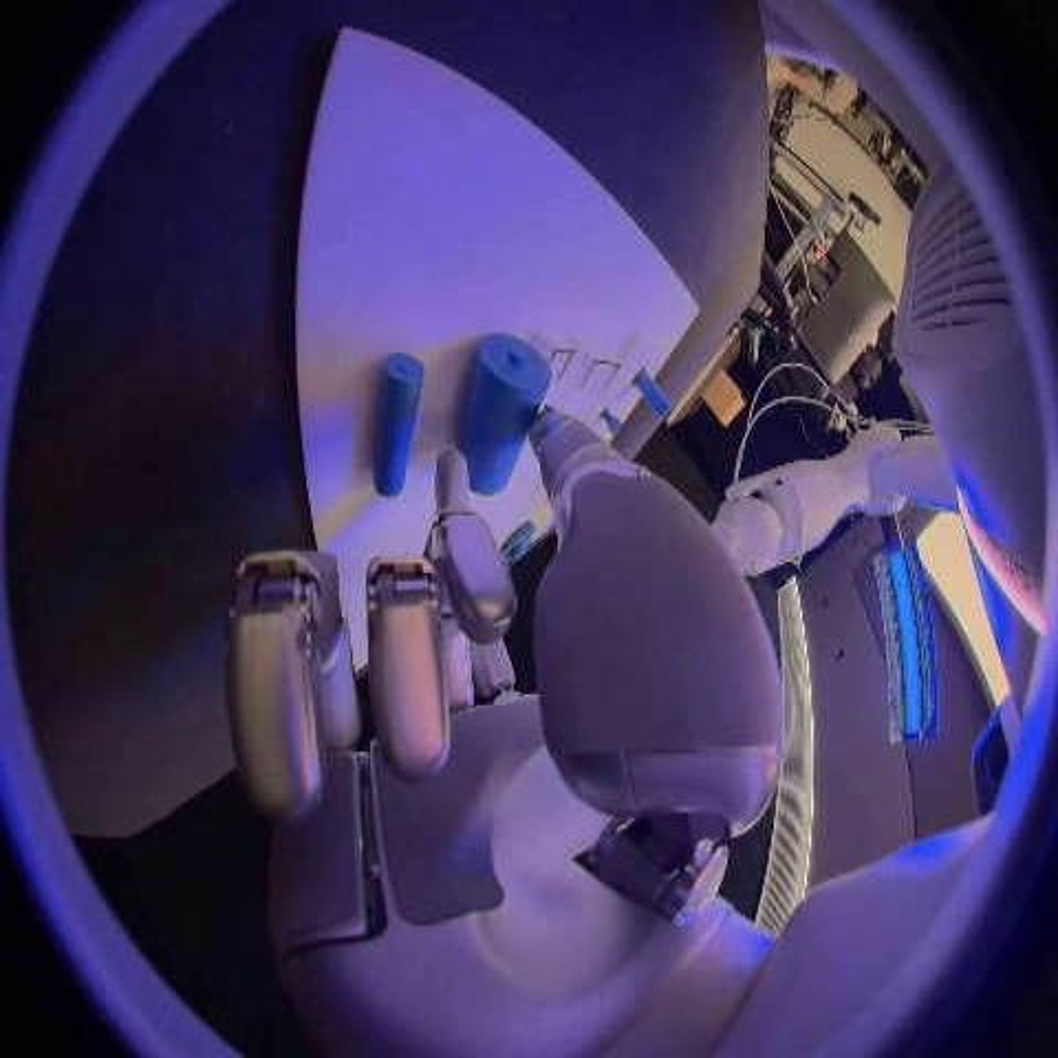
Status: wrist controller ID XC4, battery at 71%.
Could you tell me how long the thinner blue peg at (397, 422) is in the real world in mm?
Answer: 49mm
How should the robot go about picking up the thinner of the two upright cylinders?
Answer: Close the fingers gently around its sides and lift it straight up, taking care not to knock the wider cylinder beside it.
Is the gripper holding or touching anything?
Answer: The robot hand doesn't appear to be gripping anything, though its fingertips are close to the wider cylinder.
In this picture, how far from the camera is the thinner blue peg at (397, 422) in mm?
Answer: 95mm
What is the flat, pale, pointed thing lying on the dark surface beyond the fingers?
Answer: A white board or panel
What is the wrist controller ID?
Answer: The wrist controller ID is XC4.
